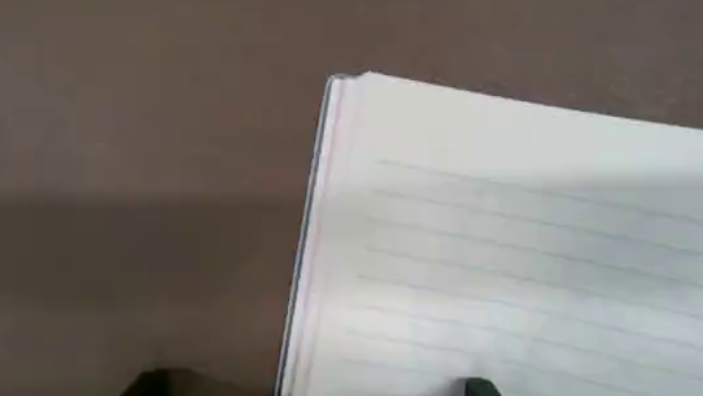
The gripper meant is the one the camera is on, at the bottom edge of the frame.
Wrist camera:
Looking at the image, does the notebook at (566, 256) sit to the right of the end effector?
yes
